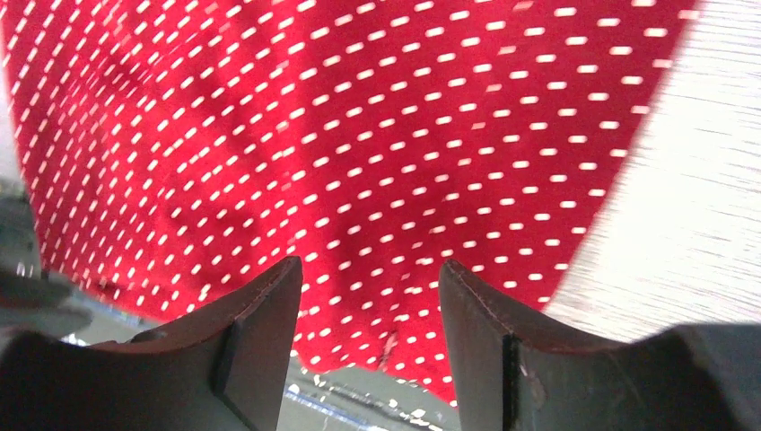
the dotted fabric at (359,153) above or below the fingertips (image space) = above
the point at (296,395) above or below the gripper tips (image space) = below
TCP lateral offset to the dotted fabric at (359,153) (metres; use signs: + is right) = -0.005
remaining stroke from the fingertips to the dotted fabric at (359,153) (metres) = 0.071
